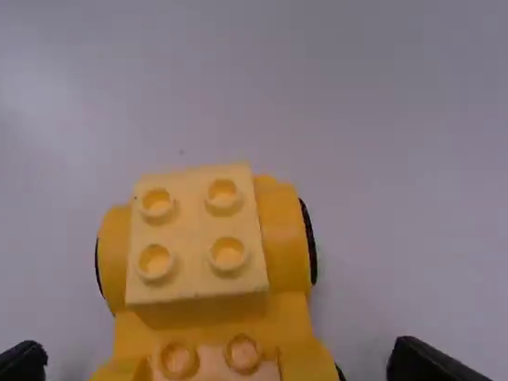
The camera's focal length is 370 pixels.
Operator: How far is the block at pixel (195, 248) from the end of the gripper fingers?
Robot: about 3.2 centimeters
